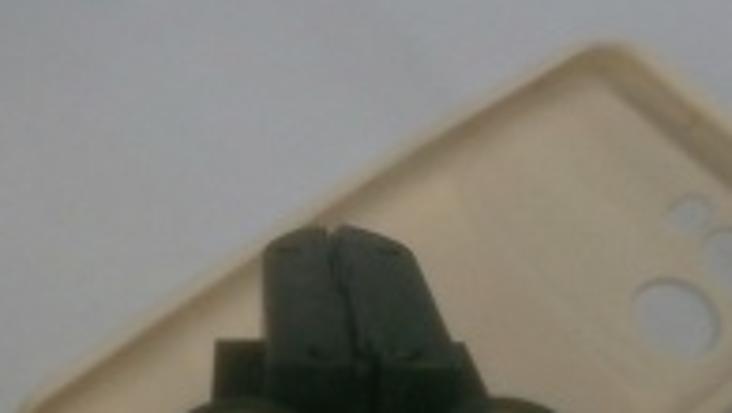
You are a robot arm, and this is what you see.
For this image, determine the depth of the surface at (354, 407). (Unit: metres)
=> 0.081 m
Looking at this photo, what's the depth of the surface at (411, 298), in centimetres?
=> 9.5 cm
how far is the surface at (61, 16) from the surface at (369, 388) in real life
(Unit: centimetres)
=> 17.5 cm
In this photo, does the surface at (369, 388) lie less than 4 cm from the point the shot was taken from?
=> no
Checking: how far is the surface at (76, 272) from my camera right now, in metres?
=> 0.179 m
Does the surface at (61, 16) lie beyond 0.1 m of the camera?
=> yes
